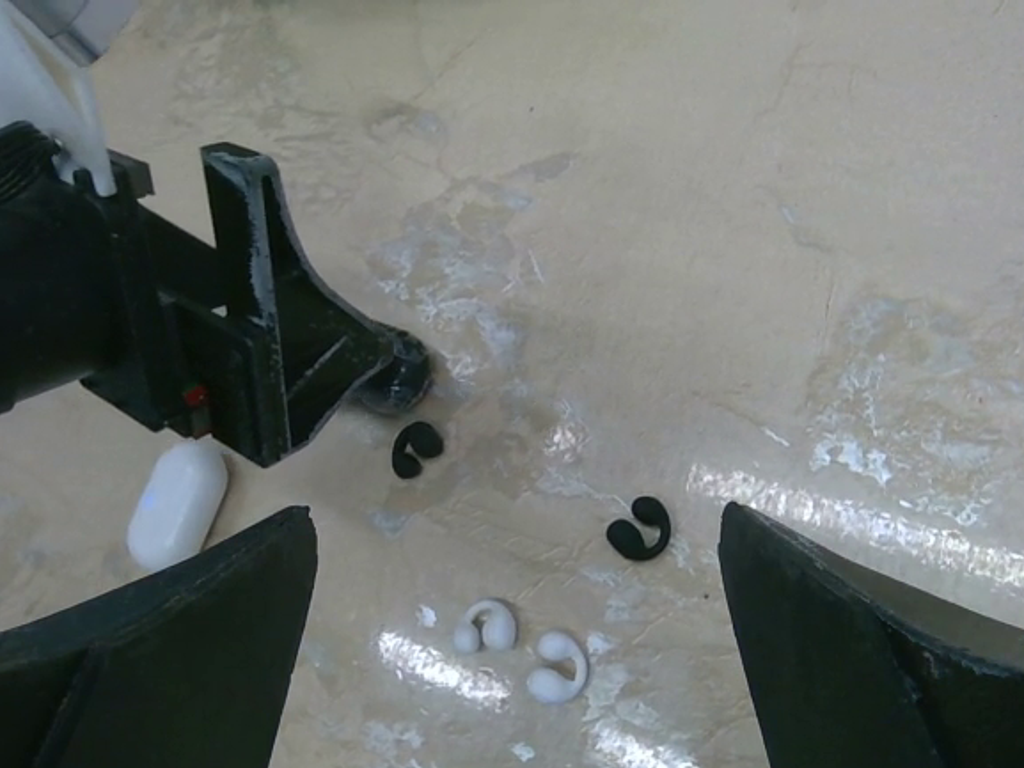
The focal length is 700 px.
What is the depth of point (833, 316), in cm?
28.7
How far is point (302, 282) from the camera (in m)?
0.228
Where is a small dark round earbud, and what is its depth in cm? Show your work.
Location: (623, 536)
Edge pixels: (620, 554), (665, 509)
Apparent size = √((665 − 620)² + (554 − 509)²) = 64 px
Physical size ≈ 2.6 cm
Distance = focal length × physical size / apparent size = 700 × 2.6 / 64 = 28.4 cm
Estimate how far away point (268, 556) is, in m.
0.120
